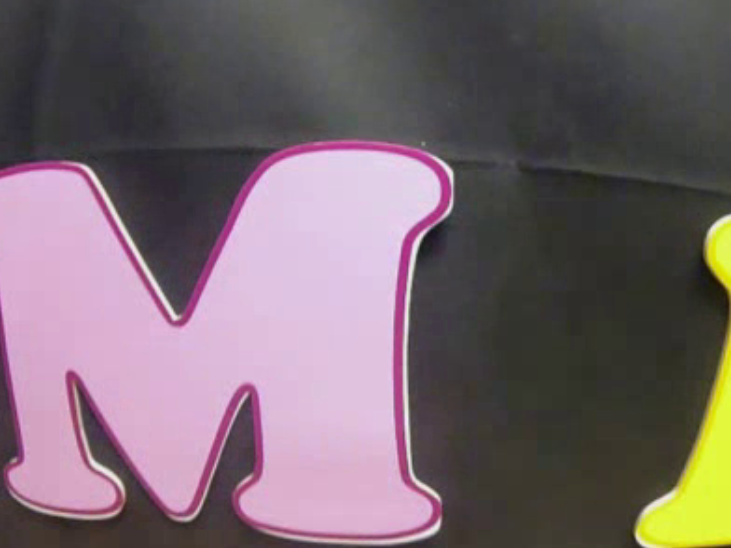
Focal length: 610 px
1. What's the length of the vector from the spot at pixel (403, 455) to the spot at pixel (353, 265) in mm? Reply in plain English.
distance from the spot at pixel (403, 455) to the spot at pixel (353, 265) is roughly 142 millimeters
2. Along the viewing direction, how far away is the spot at pixel (468, 157) in mm? Reply in plain English.
The spot at pixel (468, 157) has a depth from the camera of 347 millimeters.
3. Using depth, how far is the spot at pixel (463, 360) from the spot at pixel (524, 390) in mm? Reply in plain English.
The distance of the spot at pixel (463, 360) from the spot at pixel (524, 390) is about 45 millimeters.
4. Based on this photo, what's the distance between the spot at pixel (468, 157) and the spot at pixel (316, 472) in mm? Reply in plain English.
Straight-line distance, the spot at pixel (468, 157) to the spot at pixel (316, 472): 248 millimeters.
